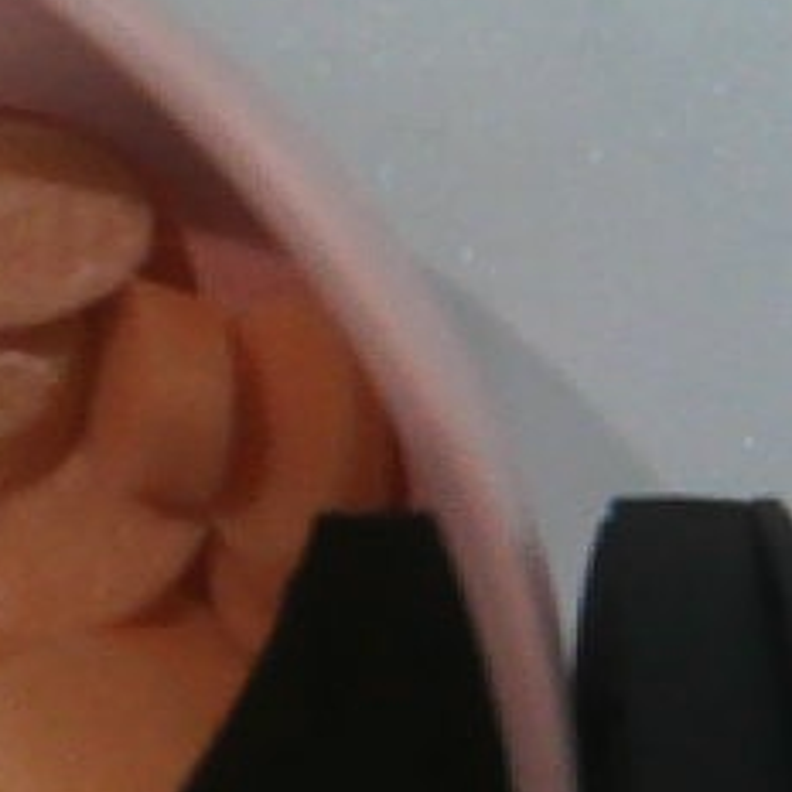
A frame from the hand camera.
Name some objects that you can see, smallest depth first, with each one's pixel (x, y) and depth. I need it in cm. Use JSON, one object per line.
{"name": "orange carrot slice", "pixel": [162, 404], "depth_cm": 13.4}
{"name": "orange carrot slice", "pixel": [315, 438], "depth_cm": 13.4}
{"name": "orange carrot slice", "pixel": [244, 599], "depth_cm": 13.7}

